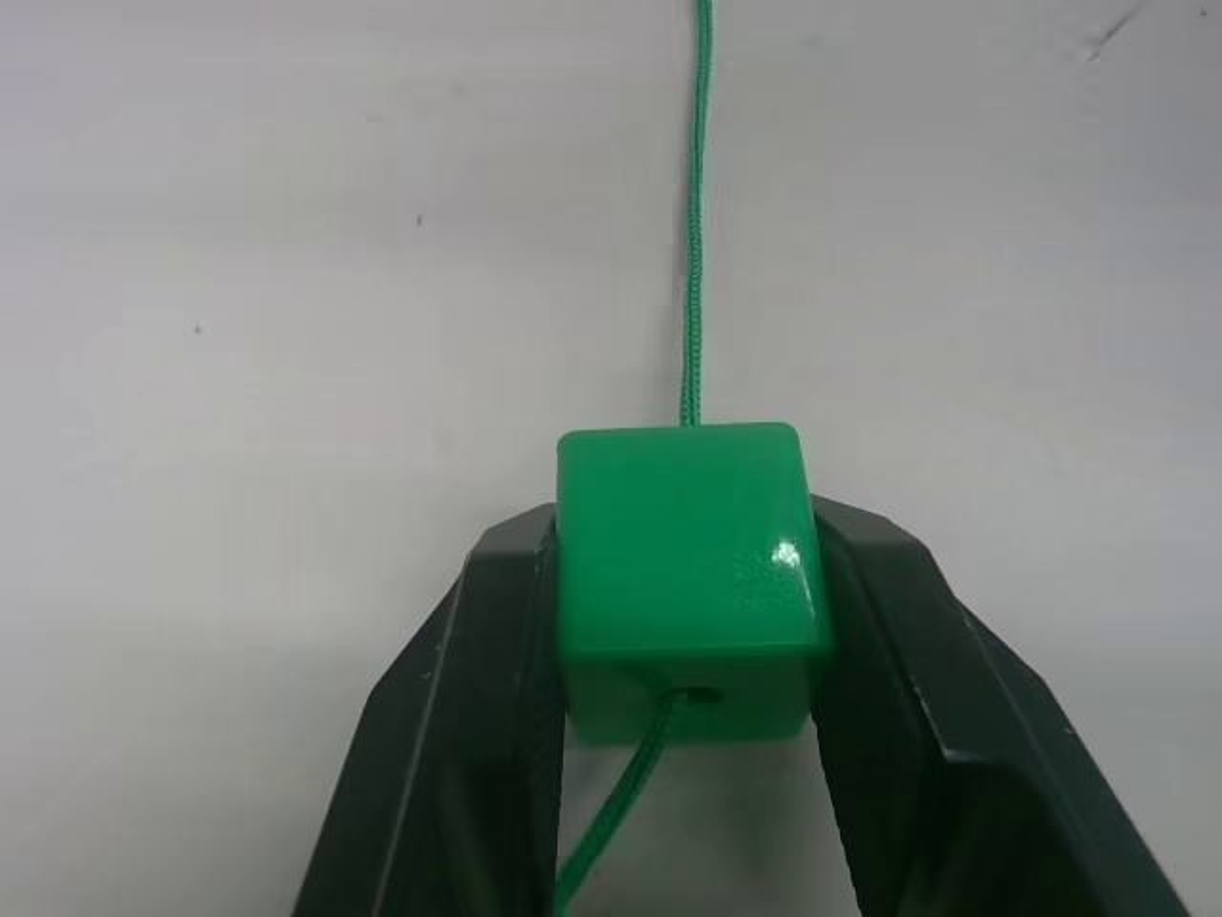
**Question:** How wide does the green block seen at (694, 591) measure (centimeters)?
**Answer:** roughly 2.6 cm

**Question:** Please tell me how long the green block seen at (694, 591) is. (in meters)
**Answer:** roughly 0.037 m

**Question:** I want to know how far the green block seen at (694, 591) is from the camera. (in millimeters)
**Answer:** roughly 75 mm

